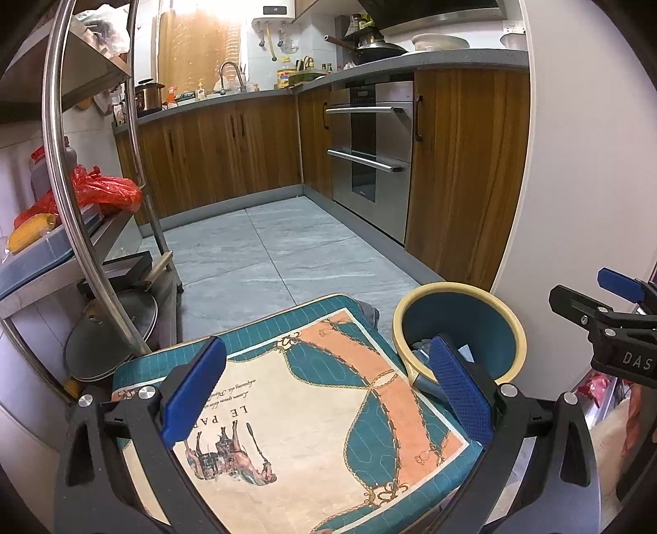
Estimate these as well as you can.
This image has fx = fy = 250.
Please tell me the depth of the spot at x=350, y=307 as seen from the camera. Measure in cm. around 48.3 cm
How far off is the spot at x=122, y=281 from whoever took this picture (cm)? around 57.0 cm
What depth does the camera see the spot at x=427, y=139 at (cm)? around 63.5 cm
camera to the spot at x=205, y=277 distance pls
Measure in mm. around 995 mm
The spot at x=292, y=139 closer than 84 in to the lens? yes
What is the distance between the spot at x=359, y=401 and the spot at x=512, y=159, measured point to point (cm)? around 58.5 cm
